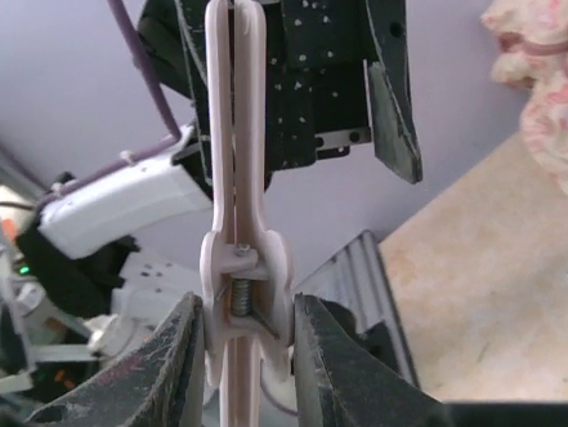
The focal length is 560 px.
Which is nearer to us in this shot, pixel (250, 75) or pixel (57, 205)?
pixel (250, 75)

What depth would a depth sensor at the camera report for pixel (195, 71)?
roughly 11.0 inches

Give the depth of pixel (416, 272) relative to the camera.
roughly 29.6 inches

